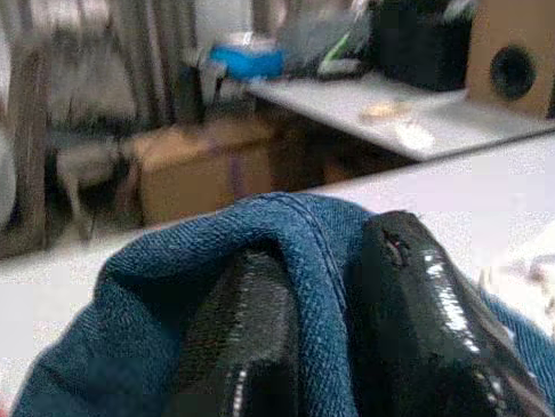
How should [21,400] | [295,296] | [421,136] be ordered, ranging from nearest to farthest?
[295,296]
[21,400]
[421,136]

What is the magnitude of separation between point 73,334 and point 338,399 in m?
0.066

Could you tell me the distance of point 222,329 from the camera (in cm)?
6.4

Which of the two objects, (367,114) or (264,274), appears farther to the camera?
(367,114)

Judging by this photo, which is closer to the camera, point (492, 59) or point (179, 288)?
point (179, 288)

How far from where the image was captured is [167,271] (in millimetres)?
88

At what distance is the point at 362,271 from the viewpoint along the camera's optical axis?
0.084m

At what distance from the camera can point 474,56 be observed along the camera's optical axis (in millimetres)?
1018

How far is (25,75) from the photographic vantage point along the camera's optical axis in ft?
3.582

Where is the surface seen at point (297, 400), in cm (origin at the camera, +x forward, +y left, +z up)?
(6.4, -0.3, -2.6)

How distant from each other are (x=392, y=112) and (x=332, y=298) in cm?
91.2

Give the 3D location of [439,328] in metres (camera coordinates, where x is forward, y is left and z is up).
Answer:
(0.060, -0.021, -0.016)

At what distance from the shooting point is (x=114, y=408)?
0.324ft

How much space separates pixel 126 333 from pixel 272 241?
0.038 metres

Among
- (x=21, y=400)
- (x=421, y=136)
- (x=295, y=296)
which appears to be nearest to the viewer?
(x=295, y=296)

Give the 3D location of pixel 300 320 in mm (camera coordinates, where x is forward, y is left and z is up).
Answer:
(70, -4, -17)

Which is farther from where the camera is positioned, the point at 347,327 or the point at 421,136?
the point at 421,136

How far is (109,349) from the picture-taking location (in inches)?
3.83

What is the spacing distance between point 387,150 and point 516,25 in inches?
15.70

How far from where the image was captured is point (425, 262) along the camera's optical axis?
71mm

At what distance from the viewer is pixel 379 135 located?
0.837 meters
